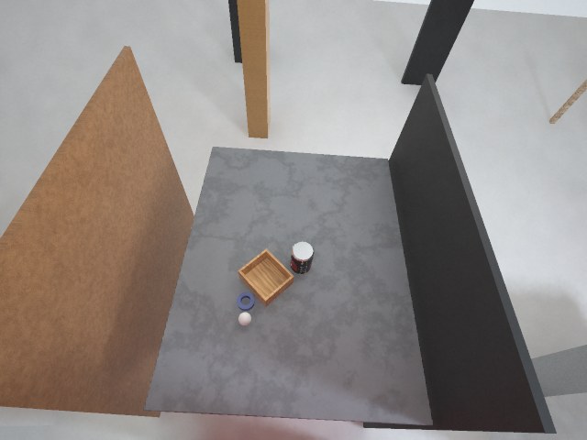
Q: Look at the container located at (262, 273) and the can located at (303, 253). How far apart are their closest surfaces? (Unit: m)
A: approximately 0.03 m
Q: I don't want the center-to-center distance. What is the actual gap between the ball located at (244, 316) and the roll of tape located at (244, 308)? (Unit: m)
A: approximately 0.01 m
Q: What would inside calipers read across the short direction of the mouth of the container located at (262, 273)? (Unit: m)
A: approximately 0.11 m
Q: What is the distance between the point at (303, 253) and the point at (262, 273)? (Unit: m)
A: approximately 0.17 m
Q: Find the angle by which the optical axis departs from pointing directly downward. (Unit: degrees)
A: approximately 33 deg
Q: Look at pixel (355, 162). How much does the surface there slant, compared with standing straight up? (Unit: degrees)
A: approximately 90 deg
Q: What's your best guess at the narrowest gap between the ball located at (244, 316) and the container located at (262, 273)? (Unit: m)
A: approximately 0.06 m
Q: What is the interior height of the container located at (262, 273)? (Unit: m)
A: approximately 0.05 m
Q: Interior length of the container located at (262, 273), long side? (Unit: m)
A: approximately 0.12 m
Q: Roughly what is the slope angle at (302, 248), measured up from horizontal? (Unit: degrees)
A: approximately 0 deg
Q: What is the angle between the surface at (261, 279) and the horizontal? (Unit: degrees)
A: approximately 0 deg
